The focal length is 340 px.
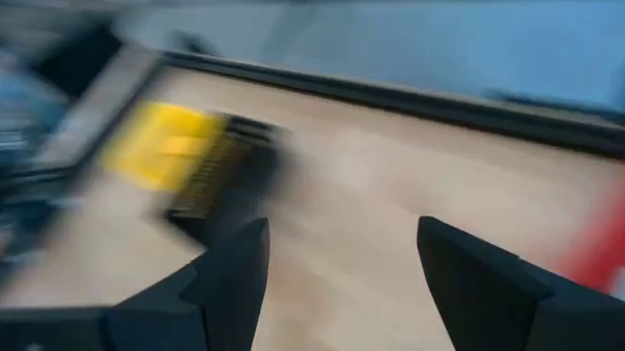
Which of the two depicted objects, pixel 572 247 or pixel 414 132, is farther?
pixel 414 132

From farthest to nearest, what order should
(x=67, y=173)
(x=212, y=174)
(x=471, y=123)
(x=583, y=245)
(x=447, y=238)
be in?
(x=67, y=173), (x=212, y=174), (x=471, y=123), (x=583, y=245), (x=447, y=238)

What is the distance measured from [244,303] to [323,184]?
303 mm

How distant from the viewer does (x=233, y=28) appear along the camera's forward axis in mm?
2335

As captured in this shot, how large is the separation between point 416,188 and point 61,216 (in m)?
0.601

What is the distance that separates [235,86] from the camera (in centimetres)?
54.6

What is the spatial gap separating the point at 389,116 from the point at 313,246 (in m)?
0.171

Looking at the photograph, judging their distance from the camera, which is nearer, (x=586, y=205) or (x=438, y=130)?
(x=586, y=205)

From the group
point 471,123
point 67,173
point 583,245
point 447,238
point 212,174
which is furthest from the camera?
point 67,173

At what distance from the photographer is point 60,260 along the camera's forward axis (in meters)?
0.527

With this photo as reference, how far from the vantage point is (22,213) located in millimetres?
550

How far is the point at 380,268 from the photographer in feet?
1.002

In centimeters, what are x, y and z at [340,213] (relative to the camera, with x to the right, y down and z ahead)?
(3.0, 4.0, 35.1)

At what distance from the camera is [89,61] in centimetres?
206.8

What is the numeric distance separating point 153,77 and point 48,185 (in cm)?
27.0

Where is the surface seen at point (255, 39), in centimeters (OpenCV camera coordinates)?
(-36.2, -86.6, 212.4)

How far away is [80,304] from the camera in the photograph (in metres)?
0.457

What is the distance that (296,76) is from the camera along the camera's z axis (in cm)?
47.0

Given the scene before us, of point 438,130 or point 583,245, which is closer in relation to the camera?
point 583,245

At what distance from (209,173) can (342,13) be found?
1.682m

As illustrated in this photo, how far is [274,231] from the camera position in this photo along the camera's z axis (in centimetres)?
37.7

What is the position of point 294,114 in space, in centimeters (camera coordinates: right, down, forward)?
(-2.4, -8.3, 45.4)

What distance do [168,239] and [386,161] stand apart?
0.300m
